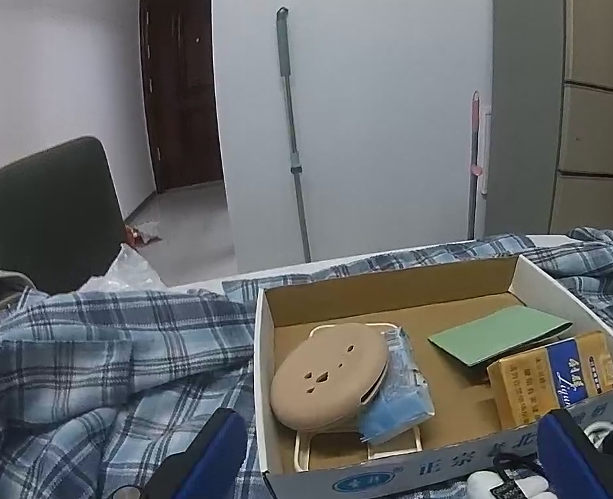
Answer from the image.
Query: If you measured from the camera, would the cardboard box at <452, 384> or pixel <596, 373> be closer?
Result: pixel <596, 373>
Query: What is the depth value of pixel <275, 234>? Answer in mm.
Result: 1472 mm
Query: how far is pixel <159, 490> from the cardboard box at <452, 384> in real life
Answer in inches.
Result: 9.2 in
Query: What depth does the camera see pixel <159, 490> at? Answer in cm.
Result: 7.3 cm
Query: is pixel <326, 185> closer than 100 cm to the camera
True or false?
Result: false
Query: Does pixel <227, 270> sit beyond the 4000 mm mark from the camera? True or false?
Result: false
